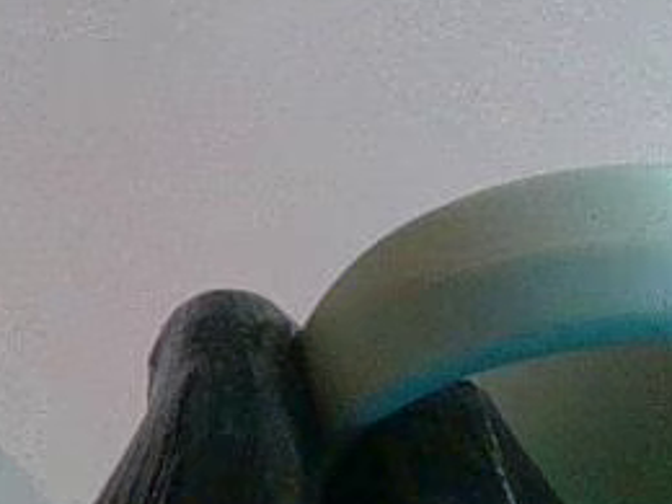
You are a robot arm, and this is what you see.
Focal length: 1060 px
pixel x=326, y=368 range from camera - 7.9cm
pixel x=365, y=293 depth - 7.7cm
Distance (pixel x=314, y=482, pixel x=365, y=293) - 1.4cm
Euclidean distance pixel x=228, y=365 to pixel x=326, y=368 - 0.7cm
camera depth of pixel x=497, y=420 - 7.6cm
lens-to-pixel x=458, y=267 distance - 7.2cm
